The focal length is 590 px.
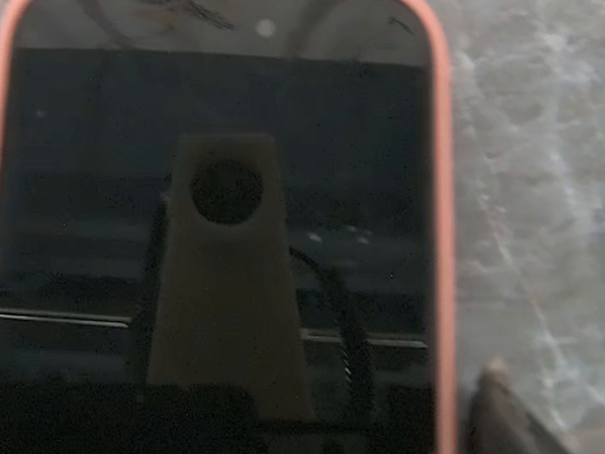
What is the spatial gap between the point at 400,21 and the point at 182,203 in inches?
1.76

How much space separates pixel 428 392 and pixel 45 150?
6.8 centimetres

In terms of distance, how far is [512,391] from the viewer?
0.347 ft

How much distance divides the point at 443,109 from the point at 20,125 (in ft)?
0.223

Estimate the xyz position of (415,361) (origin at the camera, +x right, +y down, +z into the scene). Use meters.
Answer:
(0.016, 0.018, 0.099)

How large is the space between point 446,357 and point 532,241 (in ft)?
0.090

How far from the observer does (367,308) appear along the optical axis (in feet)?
0.320

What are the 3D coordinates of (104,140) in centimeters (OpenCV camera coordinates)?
(-3.2, -1.3, 9.1)

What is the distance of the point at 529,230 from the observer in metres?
0.113

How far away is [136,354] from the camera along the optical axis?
9.3 centimetres

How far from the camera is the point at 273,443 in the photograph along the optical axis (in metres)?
0.097

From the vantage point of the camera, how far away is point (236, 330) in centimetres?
9.5

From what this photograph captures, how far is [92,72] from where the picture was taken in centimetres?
9.0

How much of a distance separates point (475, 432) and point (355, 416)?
0.91 inches

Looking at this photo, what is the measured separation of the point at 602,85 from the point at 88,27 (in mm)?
92

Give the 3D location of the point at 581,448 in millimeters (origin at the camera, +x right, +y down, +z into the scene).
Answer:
(44, 32, 115)

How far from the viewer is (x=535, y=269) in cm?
11.3

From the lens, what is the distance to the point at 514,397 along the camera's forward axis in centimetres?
10.5
